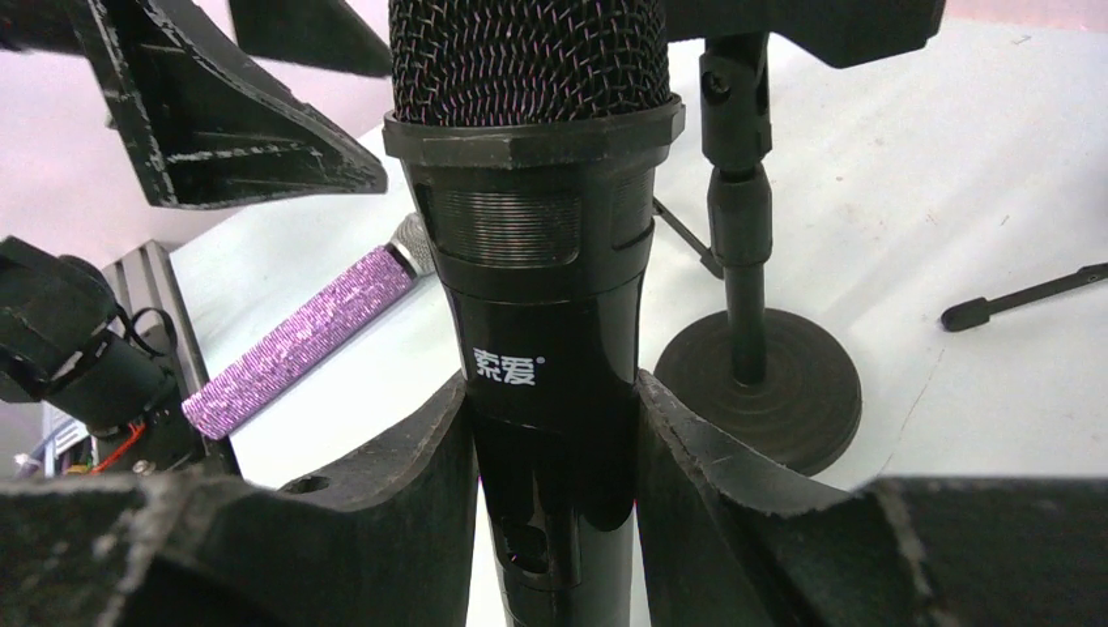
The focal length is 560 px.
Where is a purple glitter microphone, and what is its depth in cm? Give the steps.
Position in the image: (379, 280)
Edges: (297, 311), (332, 352)
Span in the image = √((332 - 297)² + (352 - 311)²) = 54 px
True span ≈ 4.0 cm
Distance = focal length × true span / span in the image = 560 × 4.0 / 54 = 41.5 cm
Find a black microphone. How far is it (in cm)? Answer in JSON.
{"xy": [536, 120], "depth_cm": 7.7}
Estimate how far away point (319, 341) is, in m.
0.42
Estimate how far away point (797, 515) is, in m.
0.04
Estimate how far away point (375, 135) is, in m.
0.70
